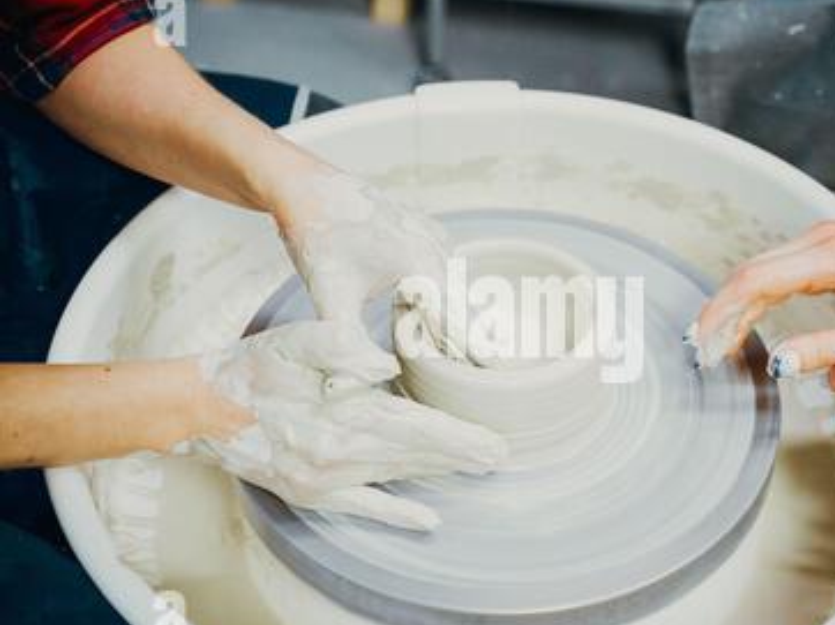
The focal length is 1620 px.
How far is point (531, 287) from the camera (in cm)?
95.9
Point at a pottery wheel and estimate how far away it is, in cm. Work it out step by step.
Position in the image: (570, 497)
Edges: (335, 598), (764, 377)
Size in pixels = sqrt((764 - 335)**2 + (598 - 377)**2) = 483 px
True size ~ 26.7 cm
Depth = focal length * true size / size in pixels = 1620 * 26.7 / 483 = 89.6 cm
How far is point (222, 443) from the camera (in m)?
0.866
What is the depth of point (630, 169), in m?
1.095
